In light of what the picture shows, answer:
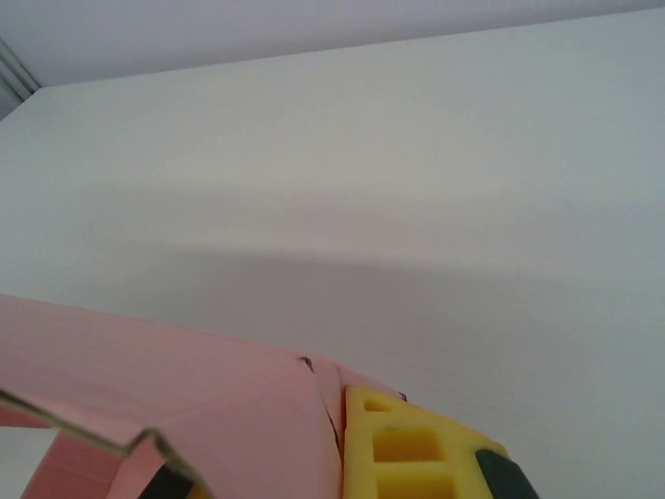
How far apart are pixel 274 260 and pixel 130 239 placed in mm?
130

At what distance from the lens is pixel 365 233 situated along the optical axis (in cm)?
25.7

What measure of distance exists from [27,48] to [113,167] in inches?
13.90

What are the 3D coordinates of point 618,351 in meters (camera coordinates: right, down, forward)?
(0.126, 0.046, 0.178)

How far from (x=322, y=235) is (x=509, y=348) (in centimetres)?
13.0

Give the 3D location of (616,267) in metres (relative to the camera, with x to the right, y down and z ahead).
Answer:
(0.142, 0.009, 0.202)

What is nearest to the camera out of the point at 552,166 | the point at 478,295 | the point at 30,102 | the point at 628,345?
the point at 628,345

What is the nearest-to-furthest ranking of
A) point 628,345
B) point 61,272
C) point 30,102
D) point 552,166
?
point 628,345, point 552,166, point 61,272, point 30,102

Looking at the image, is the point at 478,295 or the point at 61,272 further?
the point at 61,272

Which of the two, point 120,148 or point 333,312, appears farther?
point 120,148

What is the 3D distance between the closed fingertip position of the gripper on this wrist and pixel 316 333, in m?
0.129

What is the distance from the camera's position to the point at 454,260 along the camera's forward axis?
0.228 metres

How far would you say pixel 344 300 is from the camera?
230 mm

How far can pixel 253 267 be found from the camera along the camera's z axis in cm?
26.3

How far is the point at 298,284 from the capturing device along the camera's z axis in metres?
0.245

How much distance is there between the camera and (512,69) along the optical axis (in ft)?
1.072

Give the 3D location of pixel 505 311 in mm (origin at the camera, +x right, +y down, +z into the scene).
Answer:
(86, 31, 203)

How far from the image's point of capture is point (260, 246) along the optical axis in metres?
0.273

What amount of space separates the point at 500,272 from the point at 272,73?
0.328m

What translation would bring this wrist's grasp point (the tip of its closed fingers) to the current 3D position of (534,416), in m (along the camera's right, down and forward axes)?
(0.084, 0.035, 0.077)

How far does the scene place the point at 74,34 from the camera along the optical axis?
0.534 meters

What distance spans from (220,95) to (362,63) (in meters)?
0.151

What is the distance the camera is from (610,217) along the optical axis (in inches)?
8.67

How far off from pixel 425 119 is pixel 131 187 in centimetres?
25.9

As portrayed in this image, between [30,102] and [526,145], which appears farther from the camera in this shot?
[30,102]

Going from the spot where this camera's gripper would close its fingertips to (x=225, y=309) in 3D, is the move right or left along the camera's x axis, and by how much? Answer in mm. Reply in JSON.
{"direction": "left", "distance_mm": 67}

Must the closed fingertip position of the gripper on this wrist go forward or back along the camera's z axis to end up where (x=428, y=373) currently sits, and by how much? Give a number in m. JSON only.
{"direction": "forward", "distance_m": 0.099}
